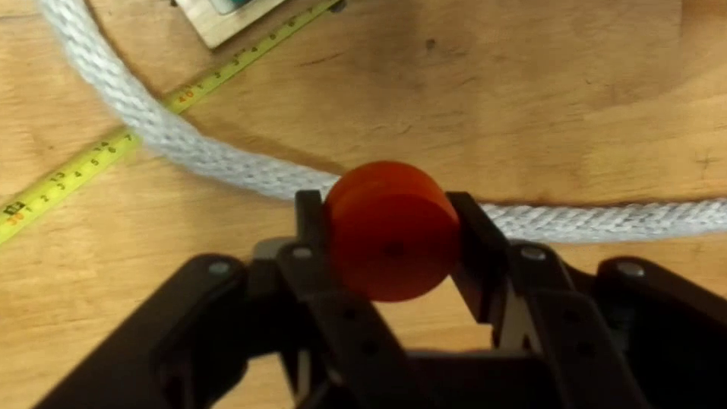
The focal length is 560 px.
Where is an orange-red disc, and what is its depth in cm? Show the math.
Position in the image: (394, 229)
Edge pixels: (387, 162), (400, 300)
Apparent size = sqrt((400 - 387)^2 + (300 - 162)^2) = 139 px
True size: about 4.0 cm
Distance from the camera = focal length * true size / apparent size = 560 * 4.0 / 139 = 16.1 cm
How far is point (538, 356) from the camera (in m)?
0.091
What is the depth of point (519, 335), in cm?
10.7
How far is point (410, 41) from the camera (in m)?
0.255
